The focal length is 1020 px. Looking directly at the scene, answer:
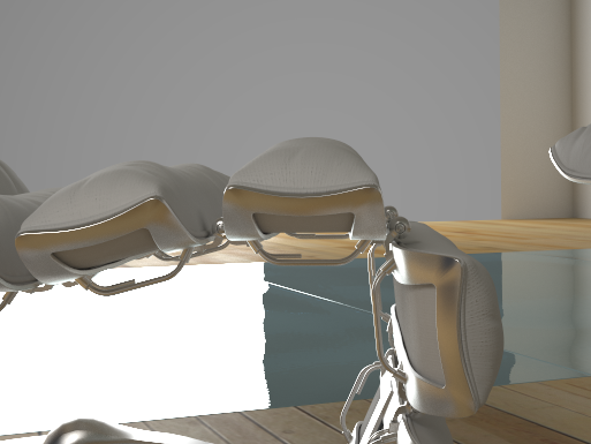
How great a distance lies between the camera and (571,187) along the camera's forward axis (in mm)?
7858

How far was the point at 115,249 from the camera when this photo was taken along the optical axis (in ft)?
2.74

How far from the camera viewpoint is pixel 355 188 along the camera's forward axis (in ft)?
2.57

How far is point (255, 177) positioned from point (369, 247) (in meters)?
4.17

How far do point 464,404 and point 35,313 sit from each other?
2.09m

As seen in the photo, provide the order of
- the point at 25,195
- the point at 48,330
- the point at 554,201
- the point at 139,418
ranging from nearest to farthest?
the point at 25,195 → the point at 139,418 → the point at 48,330 → the point at 554,201

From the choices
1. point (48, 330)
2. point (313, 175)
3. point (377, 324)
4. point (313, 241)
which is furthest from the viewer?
point (313, 241)

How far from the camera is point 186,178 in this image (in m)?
0.98

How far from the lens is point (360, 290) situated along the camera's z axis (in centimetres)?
317

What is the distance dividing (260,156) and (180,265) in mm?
139

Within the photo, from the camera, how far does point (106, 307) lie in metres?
2.82

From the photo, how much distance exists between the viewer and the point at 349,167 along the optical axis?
0.80 meters

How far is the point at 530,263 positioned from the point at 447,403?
3.32 m

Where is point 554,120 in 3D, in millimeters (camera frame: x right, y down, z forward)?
(1991, -779, 7773)

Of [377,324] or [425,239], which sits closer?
[377,324]

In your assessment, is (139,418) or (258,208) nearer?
(258,208)

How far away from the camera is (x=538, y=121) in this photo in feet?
25.3

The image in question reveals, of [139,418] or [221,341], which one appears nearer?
[139,418]

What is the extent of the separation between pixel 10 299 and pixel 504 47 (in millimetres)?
7051

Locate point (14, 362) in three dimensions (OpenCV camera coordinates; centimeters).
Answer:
(-54, 27, 201)

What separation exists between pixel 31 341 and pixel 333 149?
1581 mm

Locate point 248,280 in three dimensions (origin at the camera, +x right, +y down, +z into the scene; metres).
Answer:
(-0.16, 0.20, 3.47)

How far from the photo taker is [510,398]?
166 cm
